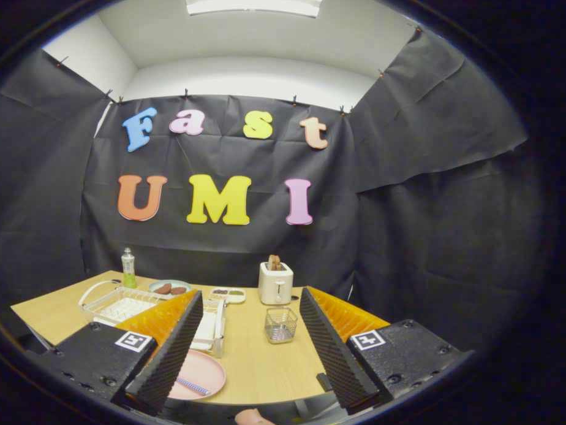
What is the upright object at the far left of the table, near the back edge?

A clear bottle with green liquid

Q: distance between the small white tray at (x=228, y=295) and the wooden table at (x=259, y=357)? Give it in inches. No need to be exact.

The distance from the small white tray at (x=228, y=295) to the wooden table at (x=259, y=357) is 18 inches.

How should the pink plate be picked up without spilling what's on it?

Grip the rim and keep it level

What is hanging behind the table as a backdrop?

Black fabric-like sheets

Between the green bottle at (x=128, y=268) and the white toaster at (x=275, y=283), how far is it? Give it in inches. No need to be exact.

The distance separating the white toaster at (x=275, y=283) and the green bottle at (x=128, y=268) is roughly 25 inches.

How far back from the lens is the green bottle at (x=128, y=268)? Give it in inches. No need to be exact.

The distance from the camera to the green bottle at (x=128, y=268) is 25 inches.

